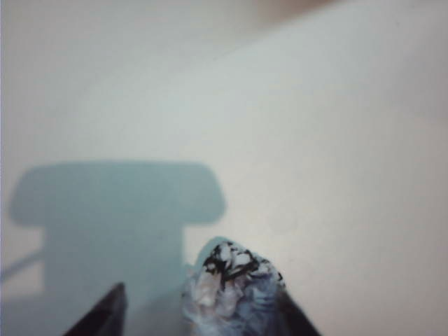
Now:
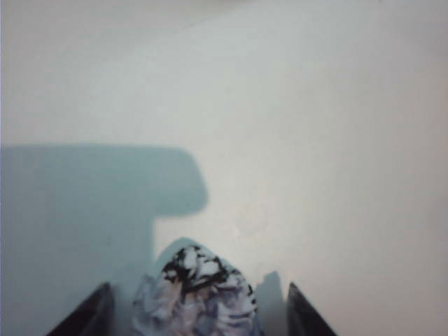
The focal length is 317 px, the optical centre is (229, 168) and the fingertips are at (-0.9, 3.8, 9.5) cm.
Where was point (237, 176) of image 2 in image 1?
[267, 184]
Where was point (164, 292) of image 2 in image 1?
[207, 283]
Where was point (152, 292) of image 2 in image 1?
[197, 284]
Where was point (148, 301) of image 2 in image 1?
[194, 291]
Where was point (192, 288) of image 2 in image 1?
[230, 277]
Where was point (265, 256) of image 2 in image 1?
[296, 252]
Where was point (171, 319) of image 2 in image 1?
[215, 306]
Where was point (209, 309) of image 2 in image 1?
[246, 295]
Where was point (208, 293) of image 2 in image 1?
[244, 282]
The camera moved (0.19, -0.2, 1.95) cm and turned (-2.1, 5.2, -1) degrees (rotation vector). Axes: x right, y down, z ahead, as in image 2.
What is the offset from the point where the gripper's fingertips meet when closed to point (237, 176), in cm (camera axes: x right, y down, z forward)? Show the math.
Match in image 1: (267, 184)
Lens distortion: small
With the camera's turn undone = (267, 184) rotated by (2.1, -5.2, 1) degrees = (238, 173)
Parallax in y = 173 - 176 = -3 px, too small to triangulate
Estimated depth ≈ 12.1 cm
Right of the camera = (x - centre x) · depth / focal length = (237 - 229) · 12.1 / 317 = 0.3 cm
Down from the camera = (y - centre y) · depth / focal length = (176 - 168) · 12.1 / 317 = 0.3 cm
Offset = (right, down, depth) - fingertips = (0.3, 0.3, 12.1) - (-0.9, 3.8, 9.5) = (1.2, -3.5, 2.6) cm
Between the fingers? no
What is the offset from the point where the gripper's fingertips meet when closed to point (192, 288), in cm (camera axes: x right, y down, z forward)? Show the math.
Match in image 1: (230, 277)
Lens distortion: small
With the camera's turn undone = (230, 277) rotated by (2.1, -5.2, 1) degrees = (200, 264)
Parallax in y = 264 - 288 = -24 px
Pixels from centre = 264 - 168 = 96 px
Depth = (focal length · move down - pixels from centre · move ahead) / parallax = (317 · (-0.2) - 96 · 1.95) / (-24) = (-63.4 - 187.2) / (-24) = -250.6 / (-24) = 10.4 cm
Right of the camera = (x - centre x) · depth / focal length = (192 - 229) · 10.4 / 317 = -1.2 cm
Down from the camera = (y - centre y) · depth / focal length = (288 - 168) · 10.4 / 317 = 3.9 cm
Offset = (right, down, depth) - fingertips = (-1.2, 3.9, 10.4) - (-0.9, 3.8, 9.5) = (-0.3, 0.1, 0.9) cm
Between the fingers? maybe
